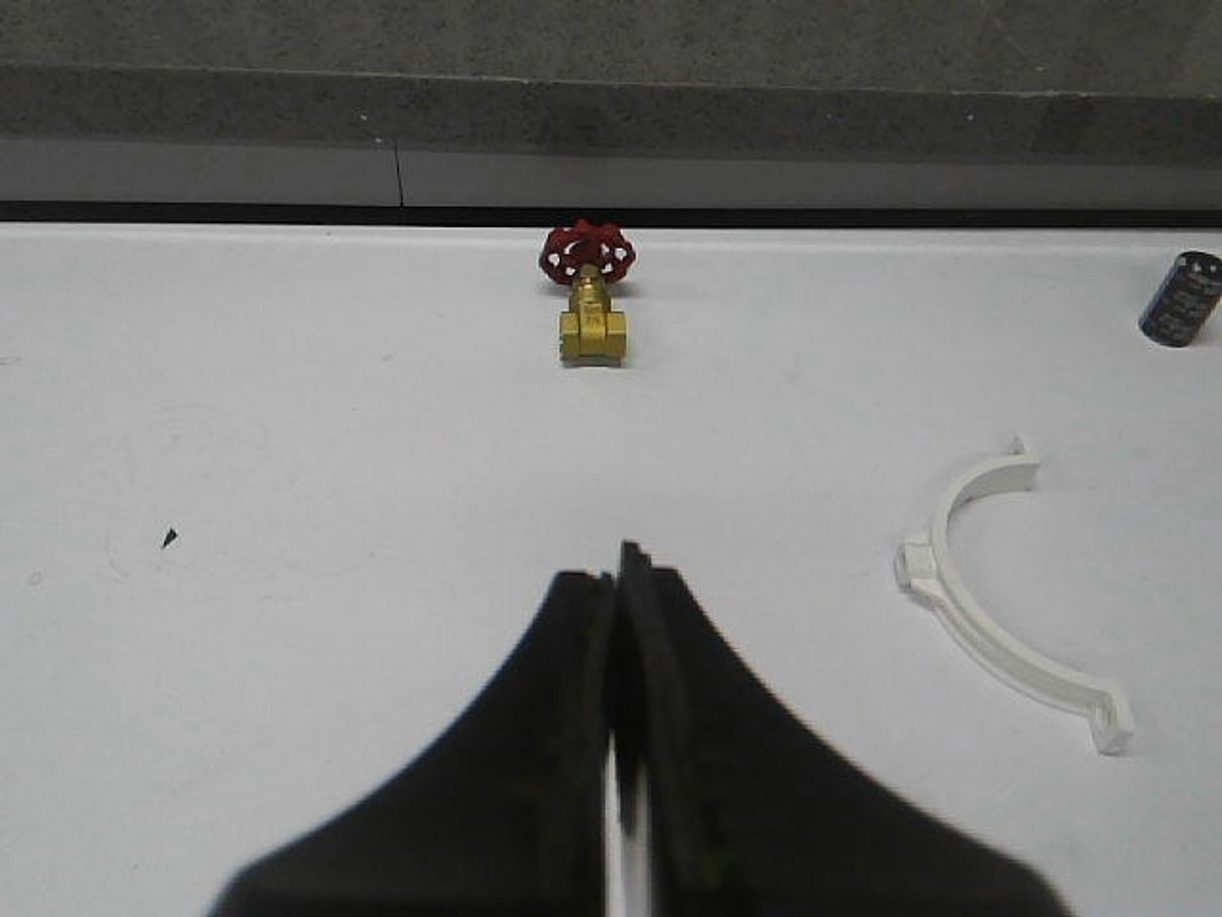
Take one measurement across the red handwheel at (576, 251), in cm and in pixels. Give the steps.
Actual size ≈ 5.1 cm
Endpoints: (540, 255), (631, 247)
Size in pixels = √((631 − 540)² + (255 − 247)²) = 91 px
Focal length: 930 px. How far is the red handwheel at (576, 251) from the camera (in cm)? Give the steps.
Distance from the camera = focal length × actual size / size in pixels = 930 × 5.1 / 91 = 52.1 cm
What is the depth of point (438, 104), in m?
0.516
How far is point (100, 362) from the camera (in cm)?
48.0
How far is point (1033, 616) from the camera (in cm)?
39.9
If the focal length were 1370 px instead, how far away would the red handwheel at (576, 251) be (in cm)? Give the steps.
Distance from the camera = focal length × actual size / size in pixels = 1370 × 5.1 / 91 = 76.8 cm
